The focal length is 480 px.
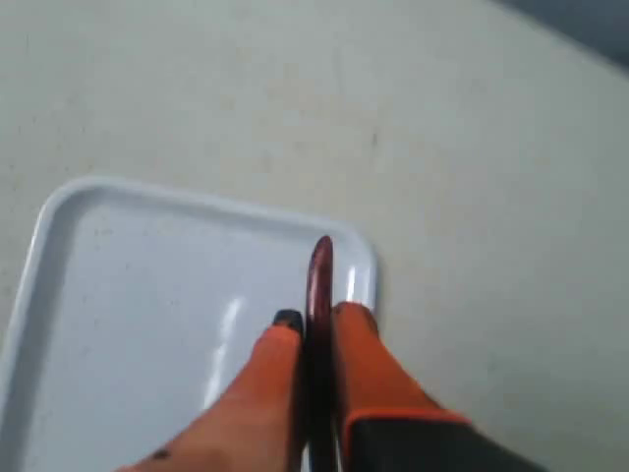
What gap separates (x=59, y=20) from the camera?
0.909ft

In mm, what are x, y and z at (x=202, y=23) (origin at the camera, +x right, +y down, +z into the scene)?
(-70, -122, 309)

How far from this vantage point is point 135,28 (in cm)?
29.2

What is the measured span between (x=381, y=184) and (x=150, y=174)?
0.151 meters

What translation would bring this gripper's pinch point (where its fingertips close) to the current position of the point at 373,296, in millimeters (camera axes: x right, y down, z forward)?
(37, 18, 190)

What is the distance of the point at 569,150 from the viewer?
40.3 centimetres

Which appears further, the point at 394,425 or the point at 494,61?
the point at 494,61

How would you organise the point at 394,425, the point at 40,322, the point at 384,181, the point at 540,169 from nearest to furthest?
the point at 394,425 < the point at 40,322 < the point at 384,181 < the point at 540,169

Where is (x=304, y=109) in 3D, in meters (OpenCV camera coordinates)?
(-0.006, -0.070, 0.323)

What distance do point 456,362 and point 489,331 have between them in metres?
0.035

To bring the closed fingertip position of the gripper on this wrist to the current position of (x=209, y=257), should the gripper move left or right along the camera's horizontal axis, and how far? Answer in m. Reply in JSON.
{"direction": "left", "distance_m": 0.062}

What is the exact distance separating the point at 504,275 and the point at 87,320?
27.6 centimetres

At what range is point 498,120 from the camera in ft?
1.257

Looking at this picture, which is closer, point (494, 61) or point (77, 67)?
point (77, 67)

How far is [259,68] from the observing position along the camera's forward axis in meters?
0.318

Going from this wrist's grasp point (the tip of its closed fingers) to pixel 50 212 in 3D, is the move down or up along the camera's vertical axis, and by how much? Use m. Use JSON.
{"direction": "up", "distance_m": 0.035}

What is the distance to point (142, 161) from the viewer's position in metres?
0.279

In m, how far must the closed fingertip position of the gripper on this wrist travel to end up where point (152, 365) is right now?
0.175

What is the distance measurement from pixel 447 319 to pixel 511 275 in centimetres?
6.5

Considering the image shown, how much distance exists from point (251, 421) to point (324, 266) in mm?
51

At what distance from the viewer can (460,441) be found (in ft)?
0.201

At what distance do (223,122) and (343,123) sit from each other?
83 millimetres

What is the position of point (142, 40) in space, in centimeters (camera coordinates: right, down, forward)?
(-10.3, -10.4, 29.2)

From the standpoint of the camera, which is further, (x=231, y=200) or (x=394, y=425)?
(x=231, y=200)

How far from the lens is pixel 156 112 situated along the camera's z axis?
11.33 inches

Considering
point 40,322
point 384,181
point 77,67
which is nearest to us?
point 40,322

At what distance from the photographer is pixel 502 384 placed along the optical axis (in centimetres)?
33.8
